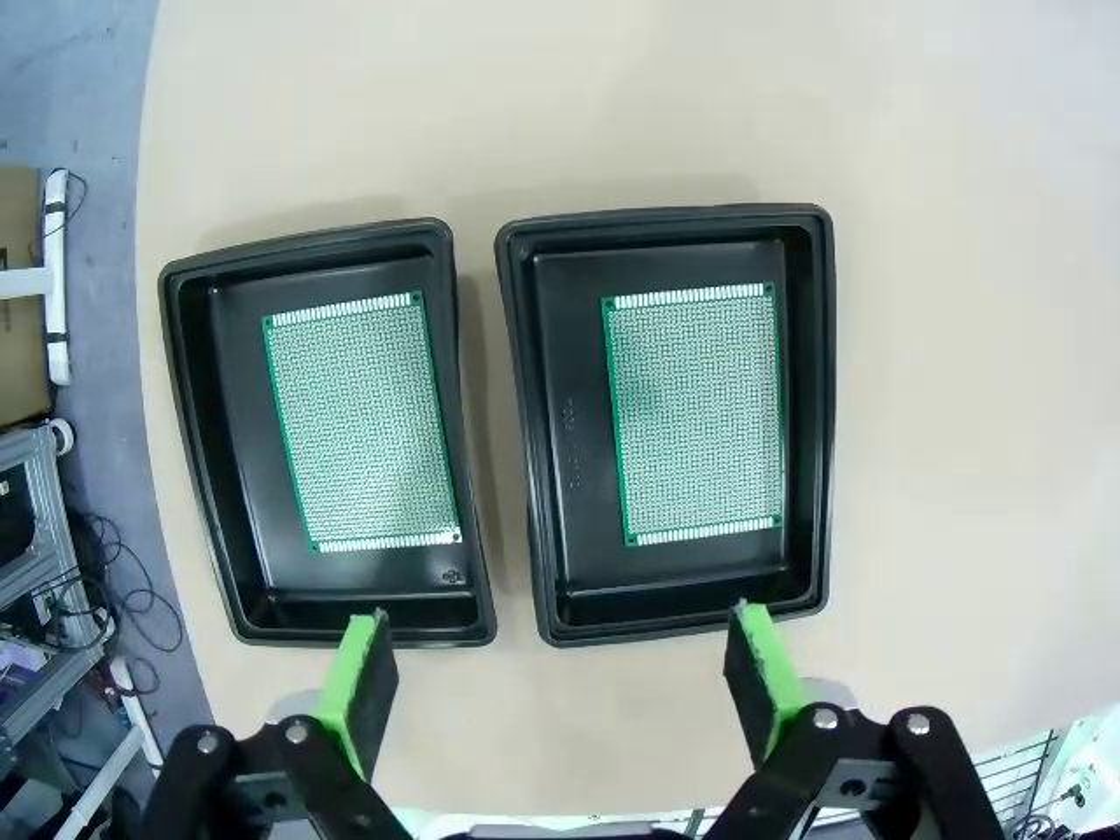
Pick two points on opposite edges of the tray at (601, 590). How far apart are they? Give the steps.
Actual span ≈ 13.5 cm
Edge pixels: (524, 434), (834, 404)
Span in the image = √((834 - 524)² + (434 - 404)²) = 311 px
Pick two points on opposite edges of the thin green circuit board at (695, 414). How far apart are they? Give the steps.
Actual span ≈ 7.9 cm
Edge pixels: (614, 422), (782, 406)
Span in the image = √((782 - 614)² + (422 - 406)²) = 169 px
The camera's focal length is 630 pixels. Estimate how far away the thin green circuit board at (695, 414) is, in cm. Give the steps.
Depth = focal length · actual span / span in the image = 630 · 7.9 / 169 = 29.4 cm
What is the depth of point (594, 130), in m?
0.255
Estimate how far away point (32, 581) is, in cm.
100.9
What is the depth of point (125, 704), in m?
1.350
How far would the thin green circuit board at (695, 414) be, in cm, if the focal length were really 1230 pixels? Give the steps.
Depth = focal length · actual span / span in the image = 1230 · 7.9 / 169 = 57.5 cm
